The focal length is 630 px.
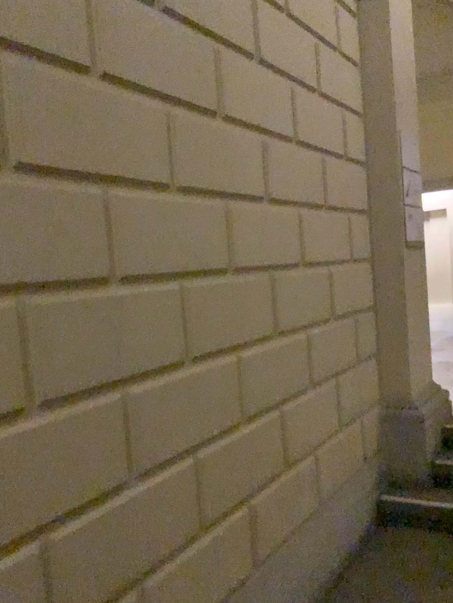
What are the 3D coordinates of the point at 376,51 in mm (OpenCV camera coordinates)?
(891, -1489, 3788)

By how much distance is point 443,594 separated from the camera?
275cm

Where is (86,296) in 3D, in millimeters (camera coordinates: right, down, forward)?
(-358, -12, 1594)

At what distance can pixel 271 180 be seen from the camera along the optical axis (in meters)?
2.59

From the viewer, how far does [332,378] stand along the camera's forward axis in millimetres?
3095

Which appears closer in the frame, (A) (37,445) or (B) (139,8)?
(A) (37,445)

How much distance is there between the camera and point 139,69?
184 centimetres

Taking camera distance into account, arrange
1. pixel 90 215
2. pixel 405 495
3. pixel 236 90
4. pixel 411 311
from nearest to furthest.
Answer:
pixel 90 215 < pixel 236 90 < pixel 405 495 < pixel 411 311

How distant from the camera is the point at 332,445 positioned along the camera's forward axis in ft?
10.0

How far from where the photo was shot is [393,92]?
12.6 feet

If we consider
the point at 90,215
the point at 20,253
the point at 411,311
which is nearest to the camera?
the point at 20,253

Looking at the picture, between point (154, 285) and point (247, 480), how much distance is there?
0.89 m

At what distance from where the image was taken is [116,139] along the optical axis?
172 cm

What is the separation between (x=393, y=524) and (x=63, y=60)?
3.00 m

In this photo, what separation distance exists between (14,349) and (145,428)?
55 centimetres

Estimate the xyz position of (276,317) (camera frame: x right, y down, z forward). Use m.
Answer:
(0.21, 0.07, 2.59)

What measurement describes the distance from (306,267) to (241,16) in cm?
109

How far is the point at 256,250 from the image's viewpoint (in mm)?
2450

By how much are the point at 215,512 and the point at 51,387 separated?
890 mm

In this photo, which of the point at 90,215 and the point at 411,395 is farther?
the point at 411,395

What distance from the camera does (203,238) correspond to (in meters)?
2.12

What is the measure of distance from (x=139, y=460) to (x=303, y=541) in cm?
125

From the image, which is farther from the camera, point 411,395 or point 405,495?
point 411,395
